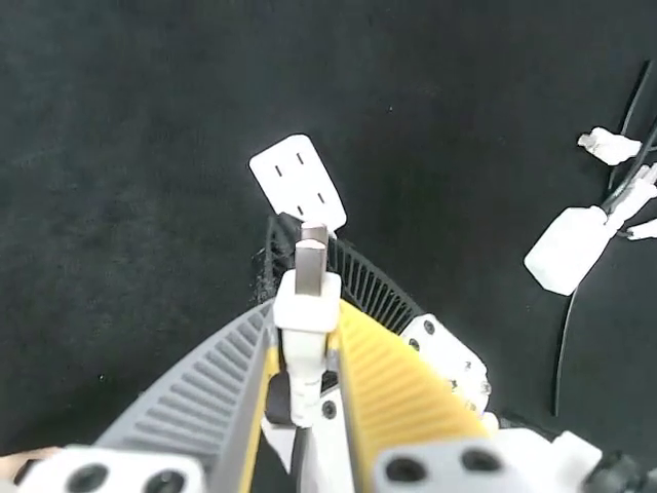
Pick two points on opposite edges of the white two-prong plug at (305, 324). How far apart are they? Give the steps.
True size ~ 1.5 cm
Edges: (274, 321), (334, 327)
Size in the image = sqrt((334 - 274)**2 + (327 - 321)**2) = 60 px
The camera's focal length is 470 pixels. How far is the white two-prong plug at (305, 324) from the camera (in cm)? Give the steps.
Distance from the camera = focal length * true size / size in the image = 470 * 1.5 / 60 = 11.8 cm
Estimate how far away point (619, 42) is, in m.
0.31
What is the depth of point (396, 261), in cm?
27.7
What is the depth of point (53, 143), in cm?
21.3
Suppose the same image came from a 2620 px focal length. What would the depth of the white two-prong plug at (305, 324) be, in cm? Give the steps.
Distance from the camera = focal length * true size / size in the image = 2620 * 1.5 / 60 = 65.5 cm
